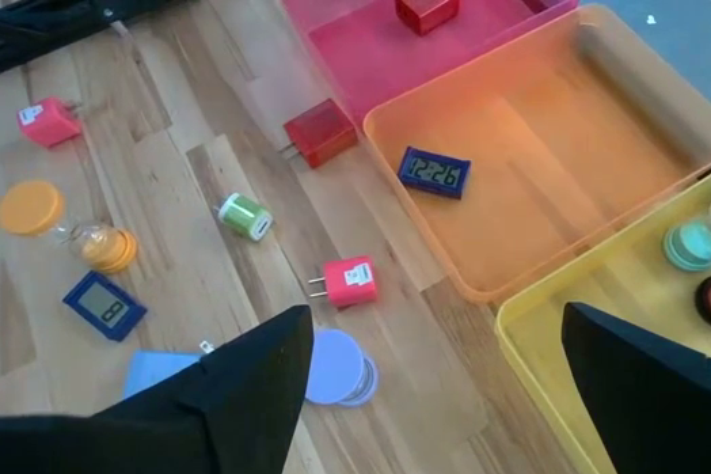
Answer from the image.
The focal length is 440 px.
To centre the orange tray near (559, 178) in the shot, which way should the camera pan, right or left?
right

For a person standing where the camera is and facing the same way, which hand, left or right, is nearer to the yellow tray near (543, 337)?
right

